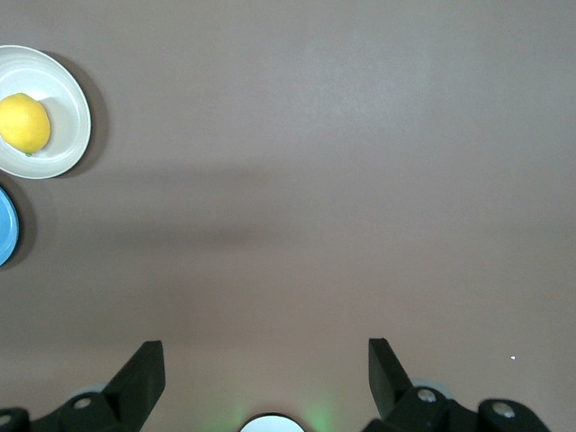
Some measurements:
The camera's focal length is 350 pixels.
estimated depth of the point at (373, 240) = 60 centimetres
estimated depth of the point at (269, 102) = 55 centimetres
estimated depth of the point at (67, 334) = 64 centimetres
